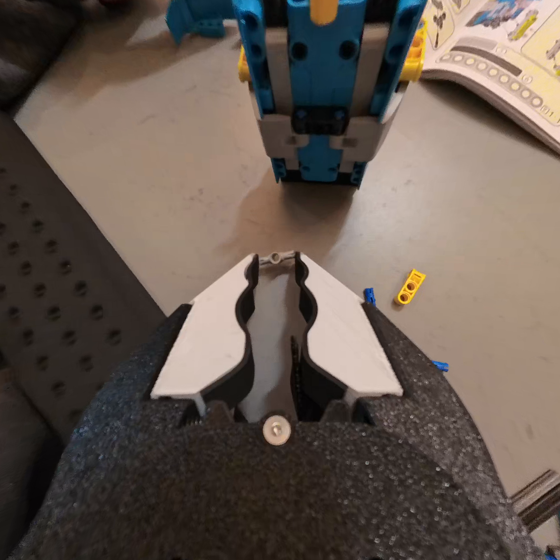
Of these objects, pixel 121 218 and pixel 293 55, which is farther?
pixel 121 218

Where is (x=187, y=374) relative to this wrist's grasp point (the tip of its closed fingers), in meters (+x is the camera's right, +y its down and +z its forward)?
(-0.026, 0.042, -0.085)

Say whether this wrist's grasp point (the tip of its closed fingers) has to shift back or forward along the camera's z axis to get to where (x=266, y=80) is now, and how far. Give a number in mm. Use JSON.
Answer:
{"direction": "back", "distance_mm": 58}

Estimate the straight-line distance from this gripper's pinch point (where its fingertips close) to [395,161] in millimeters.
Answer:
108

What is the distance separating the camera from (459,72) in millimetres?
155

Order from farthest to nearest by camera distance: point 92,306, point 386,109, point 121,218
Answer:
point 121,218, point 92,306, point 386,109

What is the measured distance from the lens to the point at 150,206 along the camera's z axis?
186mm

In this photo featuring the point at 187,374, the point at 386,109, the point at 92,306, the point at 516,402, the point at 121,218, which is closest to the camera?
the point at 187,374

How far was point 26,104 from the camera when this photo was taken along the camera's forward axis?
0.224 m

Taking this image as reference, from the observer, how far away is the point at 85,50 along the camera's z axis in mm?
227

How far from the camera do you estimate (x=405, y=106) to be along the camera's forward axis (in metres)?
0.172

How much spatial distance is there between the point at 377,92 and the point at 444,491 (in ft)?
0.389

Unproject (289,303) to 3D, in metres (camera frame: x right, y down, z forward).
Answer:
(0.007, 0.016, 0.159)

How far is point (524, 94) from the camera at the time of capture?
14.9cm

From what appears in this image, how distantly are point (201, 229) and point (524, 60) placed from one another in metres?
0.241

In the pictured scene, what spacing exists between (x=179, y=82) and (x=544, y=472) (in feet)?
1.197

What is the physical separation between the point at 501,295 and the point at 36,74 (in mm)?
432

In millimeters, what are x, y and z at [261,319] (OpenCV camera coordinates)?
(-12, 27, 159)

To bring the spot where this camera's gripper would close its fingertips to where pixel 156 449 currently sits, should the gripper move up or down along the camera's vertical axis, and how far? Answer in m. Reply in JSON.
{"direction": "down", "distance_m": 0.050}

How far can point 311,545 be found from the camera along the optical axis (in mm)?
37

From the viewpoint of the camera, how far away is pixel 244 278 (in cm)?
10.8

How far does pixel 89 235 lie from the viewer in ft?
0.578

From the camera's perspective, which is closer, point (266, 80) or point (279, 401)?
point (266, 80)

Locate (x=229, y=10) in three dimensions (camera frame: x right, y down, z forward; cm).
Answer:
(-4.1, -22.1, 19.2)

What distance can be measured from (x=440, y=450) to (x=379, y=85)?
0.116 meters

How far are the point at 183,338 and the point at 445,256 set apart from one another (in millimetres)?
159

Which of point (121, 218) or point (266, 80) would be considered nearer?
point (266, 80)
